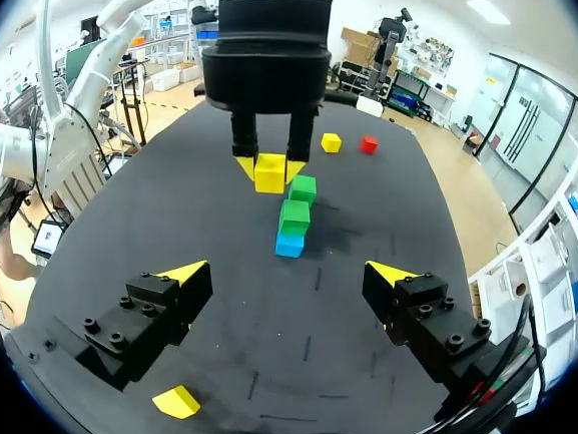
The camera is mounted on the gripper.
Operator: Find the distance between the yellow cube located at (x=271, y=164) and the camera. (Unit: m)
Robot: That's 0.21 metres.
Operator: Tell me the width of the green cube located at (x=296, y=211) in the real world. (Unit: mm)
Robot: My estimate is 33 millimetres.
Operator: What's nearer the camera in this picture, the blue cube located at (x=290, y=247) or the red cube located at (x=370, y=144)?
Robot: The blue cube is nearer.
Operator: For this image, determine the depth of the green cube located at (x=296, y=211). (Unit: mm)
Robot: Close to 238 millimetres.
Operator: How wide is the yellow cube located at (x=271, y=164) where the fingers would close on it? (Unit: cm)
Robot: Around 3 centimetres, I'd say.
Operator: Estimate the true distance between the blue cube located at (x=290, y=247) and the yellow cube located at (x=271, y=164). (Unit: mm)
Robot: Just about 99 millimetres.
